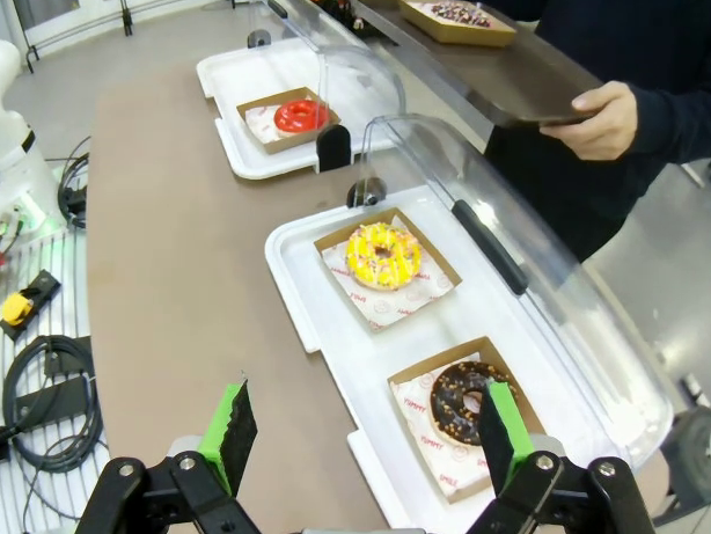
<question>Who is nearer to the camera, the chocolate donut near <466, 401> or the spot at pixel <153, 109>?</question>
<answer>That's the chocolate donut near <466, 401>.</answer>
<question>From where this photo was taken, how far away is the spot at pixel <654, 402>?</question>
<answer>Somewhere near 372 mm.</answer>
<question>hey which is further back, the spot at pixel <53, 29> or the spot at pixel <75, 387></question>
<answer>That would be the spot at pixel <53, 29>.</answer>
<question>I want to know how far the spot at pixel <331, 327> is from the camera.</question>
<answer>476 mm, roughly.</answer>
<question>Give me the depth of the spot at pixel <132, 202>.</question>
<answer>Roughly 590 mm.</answer>
